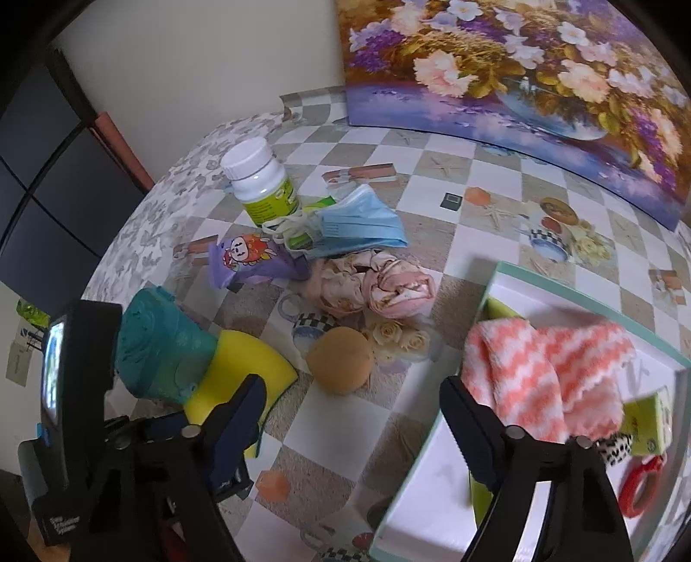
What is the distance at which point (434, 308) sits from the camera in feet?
0.69

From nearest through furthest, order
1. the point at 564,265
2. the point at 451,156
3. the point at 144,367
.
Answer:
the point at 144,367
the point at 564,265
the point at 451,156

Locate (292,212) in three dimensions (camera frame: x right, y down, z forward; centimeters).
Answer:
(-6.3, -10.1, 27.3)

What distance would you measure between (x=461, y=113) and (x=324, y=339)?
350 millimetres

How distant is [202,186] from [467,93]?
1.512 feet

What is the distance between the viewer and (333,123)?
392 millimetres

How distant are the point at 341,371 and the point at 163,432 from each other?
158mm

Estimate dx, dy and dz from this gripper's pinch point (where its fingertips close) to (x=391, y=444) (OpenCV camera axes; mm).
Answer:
(29, 65, 43)

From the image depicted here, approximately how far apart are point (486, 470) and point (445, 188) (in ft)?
0.92

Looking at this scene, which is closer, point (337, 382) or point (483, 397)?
point (483, 397)

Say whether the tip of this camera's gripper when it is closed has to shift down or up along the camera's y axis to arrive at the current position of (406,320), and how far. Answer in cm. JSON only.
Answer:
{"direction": "up", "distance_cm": 2.3}

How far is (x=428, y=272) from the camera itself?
0.23m

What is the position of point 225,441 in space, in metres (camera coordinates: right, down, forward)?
(-0.040, 0.043, 0.070)

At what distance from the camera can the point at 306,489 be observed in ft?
0.55

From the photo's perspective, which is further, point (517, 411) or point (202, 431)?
point (517, 411)

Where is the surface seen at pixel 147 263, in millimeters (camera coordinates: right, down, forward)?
(-334, -68, 341)

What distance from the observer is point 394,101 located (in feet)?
1.00

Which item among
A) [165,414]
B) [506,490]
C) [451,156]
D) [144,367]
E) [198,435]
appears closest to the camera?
[506,490]

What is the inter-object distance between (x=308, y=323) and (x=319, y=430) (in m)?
0.09

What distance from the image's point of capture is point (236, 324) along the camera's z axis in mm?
247

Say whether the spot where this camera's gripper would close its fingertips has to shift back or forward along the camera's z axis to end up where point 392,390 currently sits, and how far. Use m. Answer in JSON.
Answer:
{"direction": "forward", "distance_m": 0.062}

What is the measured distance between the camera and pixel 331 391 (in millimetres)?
195

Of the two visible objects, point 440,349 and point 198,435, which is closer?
point 198,435

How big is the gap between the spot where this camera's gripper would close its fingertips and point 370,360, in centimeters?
6.6

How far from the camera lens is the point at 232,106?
51.8 cm

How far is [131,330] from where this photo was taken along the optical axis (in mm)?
159

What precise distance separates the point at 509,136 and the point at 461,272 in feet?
0.79
